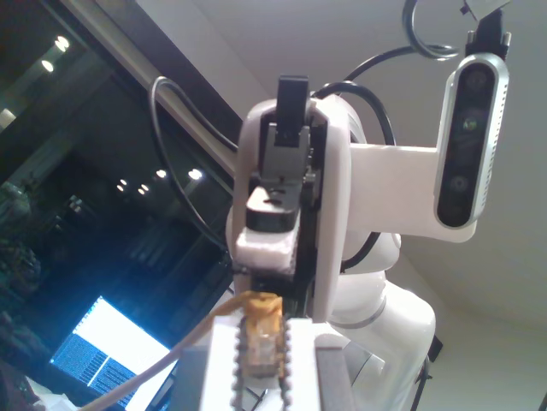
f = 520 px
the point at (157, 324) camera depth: 11 ft.
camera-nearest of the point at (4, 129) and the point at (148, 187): The point at (4, 129).
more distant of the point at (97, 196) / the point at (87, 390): The point at (97, 196).
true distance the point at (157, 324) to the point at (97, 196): 3 ft.
